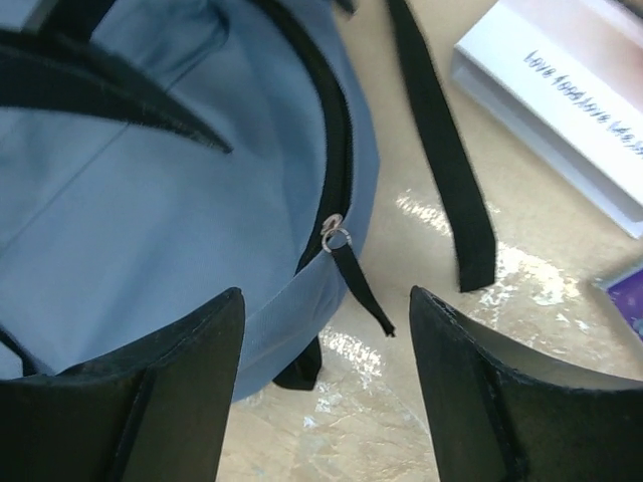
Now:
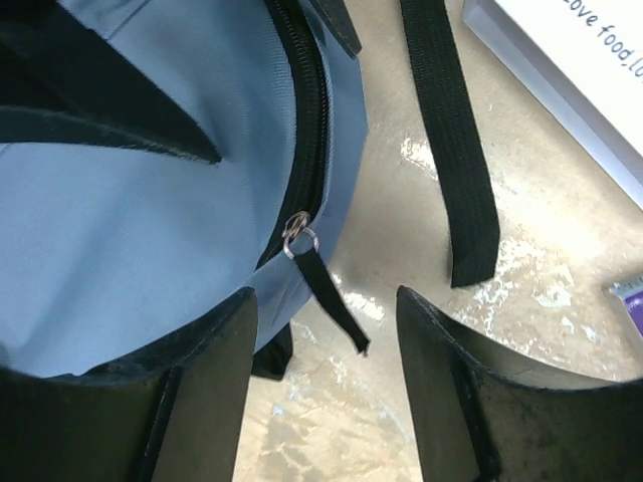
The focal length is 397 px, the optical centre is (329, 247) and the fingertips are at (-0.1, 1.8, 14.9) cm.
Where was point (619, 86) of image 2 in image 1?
[575, 118]
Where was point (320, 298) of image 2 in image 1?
[353, 290]
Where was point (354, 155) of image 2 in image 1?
[372, 174]
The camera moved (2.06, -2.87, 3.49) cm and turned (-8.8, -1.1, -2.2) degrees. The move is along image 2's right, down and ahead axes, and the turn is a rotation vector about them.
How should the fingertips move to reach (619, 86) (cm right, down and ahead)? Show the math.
In image 1: (575, 118)
Lens distortion: small
With the camera's turn undone = (575, 118) rotated by (8.8, 1.1, 2.2) degrees = (608, 55)
Parallax in y = 55 - 86 = -31 px
Pixels from centre = 55 - 247 = -192 px
Depth = (focal length * move down - pixels from centre * move ahead) / parallax = (397 * (-2.87) - (-192) * 3.49) / (-31) = (-1139.39 - (-670.08)) / (-31) = -469.31 / (-31) = 15.1 cm
Right of the camera ~ 11.2 cm
Down from the camera ~ -6.3 cm
From the fingertips = (right, down, depth) - fingertips = (11.2, -6.3, 15.1) - (-0.1, 1.8, 14.9) = (11.3, -8.1, 0.2) cm
If I closed now, would that point be between the fingertips? no
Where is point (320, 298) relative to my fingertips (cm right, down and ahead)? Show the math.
In image 1: (353, 290)
Lens distortion: small
With the camera's turn undone = (353, 290) rotated by (8.8, 1.1, 2.2) degrees = (360, 230)
Parallax in y = 230 - 298 = -68 px
Pixels from centre = 230 - 247 = -17 px
Depth = (focal length * move down - pixels from centre * move ahead) / parallax = (397 * (-2.87) - (-17) * 3.49) / (-68) = (-1139.39 - (-59.33)) / (-68) = -1080.06 / (-68) = 15.9 cm
Right of the camera = (x - centre x) * depth / focal length = (320 - 329) * 15.9 / 397 = -0.4 cm
Down from the camera = (y - centre y) * depth / focal length = (298 - 247) * 15.9 / 397 = 2.0 cm
From the fingertips = (right, down, depth) - fingertips = (-0.4, 2.0, 15.9) - (-0.1, 1.8, 14.9) = (-0.3, 0.2, 1.0) cm
If I closed now, would that point be between the fingertips? yes
